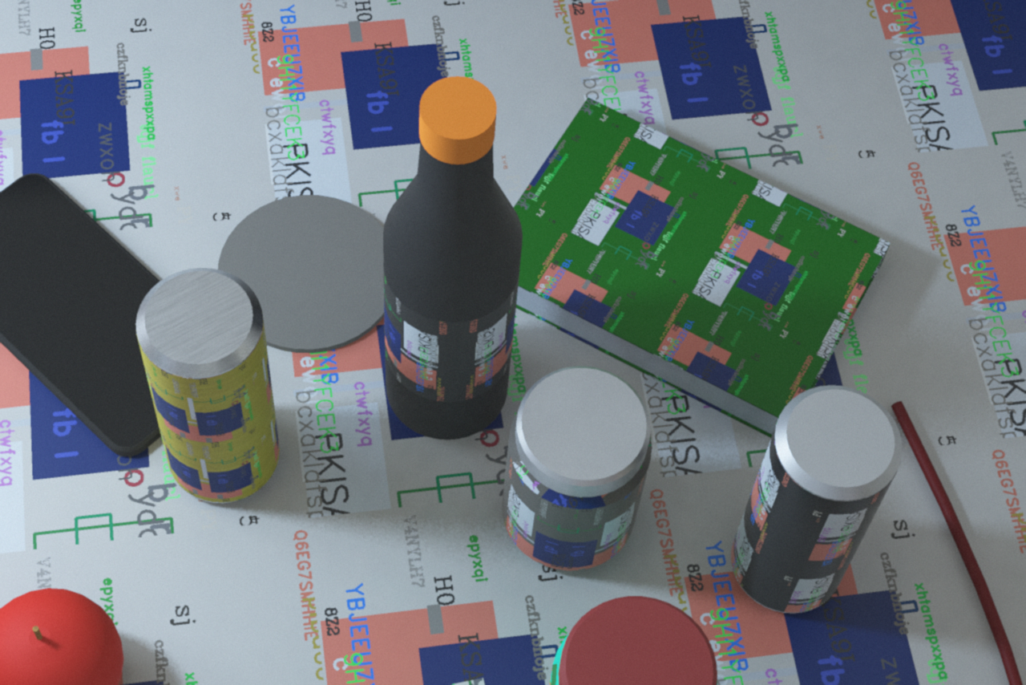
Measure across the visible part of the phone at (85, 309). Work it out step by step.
Physical span ≈ 7.8 cm
Edges: (28, 368), (135, 258)
Span in pixels = √((135 − 28)² + (368 − 258)²) = 153 px
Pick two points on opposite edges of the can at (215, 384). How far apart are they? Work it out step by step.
Physical span ≈ 5.2 cm
Edges: (152, 399), (270, 371)
Span in pixels = √((270 − 152)² + (399 − 371)²) = 121 px
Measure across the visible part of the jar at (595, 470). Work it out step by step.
Physical span ≈ 6.1 cm
Edges: (507, 459), (645, 477)
Span in pixels = √((645 − 507)² + (477 − 459)²) = 139 px
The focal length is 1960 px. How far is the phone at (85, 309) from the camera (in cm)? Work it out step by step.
Distance from the camera = focal length × physical span / span in pixels = 1960 × 7.8 / 153 = 99.9 cm
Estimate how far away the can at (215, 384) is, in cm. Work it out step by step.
Distance from the camera = focal length × physical span / span in pixels = 1960 × 5.2 / 121 = 84.2 cm
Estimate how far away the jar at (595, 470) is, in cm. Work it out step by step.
Distance from the camera = focal length × physical span / span in pixels = 1960 × 6.1 / 139 = 86.0 cm
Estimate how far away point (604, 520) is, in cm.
86.9
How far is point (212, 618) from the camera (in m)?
0.899
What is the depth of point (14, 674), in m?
0.827
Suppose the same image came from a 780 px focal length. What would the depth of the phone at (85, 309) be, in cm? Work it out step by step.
Distance from the camera = focal length × physical span / span in pixels = 780 × 7.8 / 153 = 39.8 cm
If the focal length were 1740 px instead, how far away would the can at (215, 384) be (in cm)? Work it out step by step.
Distance from the camera = focal length × physical span / span in pixels = 1740 × 5.2 / 121 = 74.8 cm
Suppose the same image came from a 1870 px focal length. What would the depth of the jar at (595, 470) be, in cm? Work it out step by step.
Distance from the camera = focal length × physical span / span in pixels = 1870 × 6.1 / 139 = 82.1 cm
